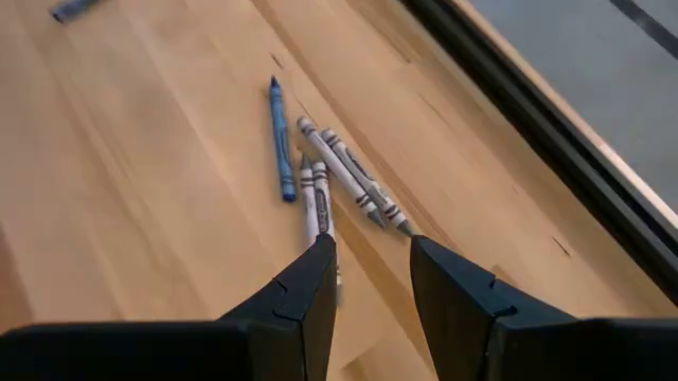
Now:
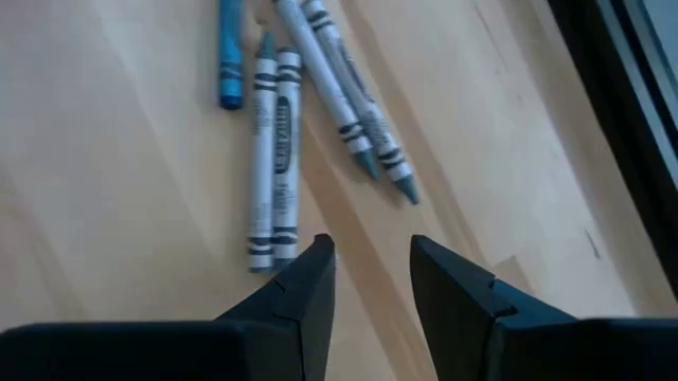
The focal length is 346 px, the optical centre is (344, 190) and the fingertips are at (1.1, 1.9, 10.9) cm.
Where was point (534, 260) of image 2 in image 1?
[515, 266]
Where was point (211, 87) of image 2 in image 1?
[277, 191]
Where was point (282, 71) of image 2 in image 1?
[316, 174]
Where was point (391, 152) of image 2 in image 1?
[390, 208]
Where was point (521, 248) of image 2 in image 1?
[503, 257]
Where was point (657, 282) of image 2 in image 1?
[630, 270]
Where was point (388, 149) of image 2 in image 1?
[388, 206]
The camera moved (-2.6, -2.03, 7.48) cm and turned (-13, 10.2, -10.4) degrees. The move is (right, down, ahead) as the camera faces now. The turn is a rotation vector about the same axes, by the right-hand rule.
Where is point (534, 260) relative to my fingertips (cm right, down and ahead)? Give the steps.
In image 1: (515, 266)
Lens distortion: small
Corrected for the turn = (515, 266) rotated by (13, -10.2, 10.4) degrees = (432, 206)
Disparity in x = 432 - 534 = -102 px
Pixels from centre = 432 - 344 = 88 px
Depth = (focal length * move right - pixels from centre * move ahead) / disparity = (346 * (-2.6) - 88 * 7.48) / (-102) = (-899.6 - 658.24) / (-102) = -1557.84 / (-102) = 15.3 cm
Right of the camera = (x - centre x) * depth / focal length = (534 - 344) * 15.3 / 346 = 8.4 cm
Down from the camera = (y - centre y) * depth / focal length = (260 - 190) * 15.3 / 346 = 3.1 cm
Offset = (right, down, depth) - fingertips = (8.4, 3.1, 15.3) - (1.1, 1.9, 10.9) = (7.3, 1.2, 4.4) cm
If I closed now, would that point be between the fingertips? no
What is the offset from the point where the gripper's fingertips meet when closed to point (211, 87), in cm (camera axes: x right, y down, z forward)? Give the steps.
In image 1: (277, 191)
Lens distortion: small
Corrected for the turn = (277, 191) rotated by (13, -10.2, 10.4) degrees = (216, 90)
Disparity in x = 216 - 211 = 5 px, too small to triangulate
Depth by eye ≈ 13.0 cm
Right of the camera = (x - centre x) * depth / focal length = (211 - 344) * 13.0 / 346 = -5.0 cm
Down from the camera = (y - centre y) * depth / focal length = (87 - 190) * 13.0 / 346 = -3.9 cm
Offset = (right, down, depth) - fingertips = (-5.0, -3.9, 13.0) - (1.1, 1.9, 10.9) = (-6.1, -5.8, 2.1) cm
If I closed now, would that point be between the fingertips? no
